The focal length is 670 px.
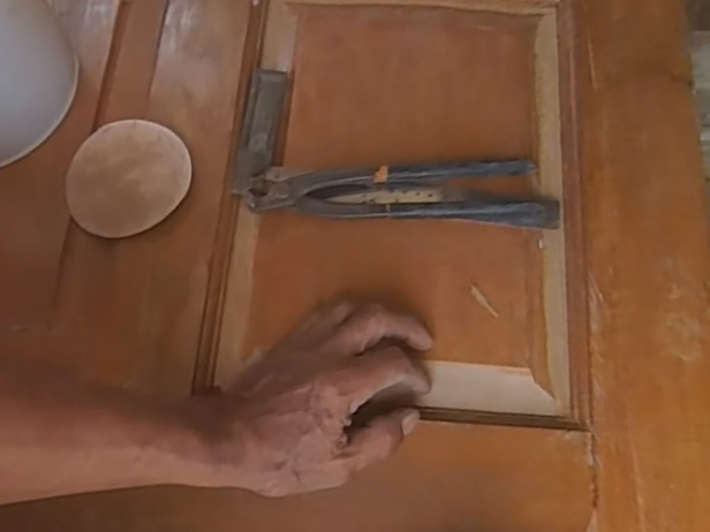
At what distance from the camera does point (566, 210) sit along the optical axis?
51.5 centimetres

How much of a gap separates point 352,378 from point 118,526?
179 millimetres

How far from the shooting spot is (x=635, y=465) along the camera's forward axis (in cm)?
44.3

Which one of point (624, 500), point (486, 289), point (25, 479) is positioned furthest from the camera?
point (486, 289)

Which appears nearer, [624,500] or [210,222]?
[624,500]

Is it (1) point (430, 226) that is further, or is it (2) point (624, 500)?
(1) point (430, 226)

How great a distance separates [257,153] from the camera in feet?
1.711

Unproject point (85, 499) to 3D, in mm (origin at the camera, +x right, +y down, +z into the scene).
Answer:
(-173, 150, 427)

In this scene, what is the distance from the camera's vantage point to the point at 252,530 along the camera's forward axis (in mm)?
429

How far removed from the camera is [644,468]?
1.465 ft

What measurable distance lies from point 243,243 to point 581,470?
29.0 cm

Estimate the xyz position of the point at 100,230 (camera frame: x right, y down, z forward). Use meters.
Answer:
(-0.190, -0.026, 0.496)

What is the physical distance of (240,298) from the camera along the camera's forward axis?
486 millimetres

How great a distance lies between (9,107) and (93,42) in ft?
0.413

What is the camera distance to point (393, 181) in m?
0.512

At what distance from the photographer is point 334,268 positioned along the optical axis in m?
0.493

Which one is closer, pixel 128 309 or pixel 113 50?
pixel 128 309

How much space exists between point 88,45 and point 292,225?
248mm

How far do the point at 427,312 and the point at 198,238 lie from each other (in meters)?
0.176

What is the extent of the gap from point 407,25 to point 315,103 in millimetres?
115

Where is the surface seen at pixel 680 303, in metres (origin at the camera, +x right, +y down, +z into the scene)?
(0.237, 0.027, 0.484)

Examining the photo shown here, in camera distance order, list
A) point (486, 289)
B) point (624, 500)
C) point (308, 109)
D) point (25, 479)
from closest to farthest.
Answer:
1. point (25, 479)
2. point (624, 500)
3. point (486, 289)
4. point (308, 109)

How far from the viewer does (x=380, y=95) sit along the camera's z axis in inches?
21.76
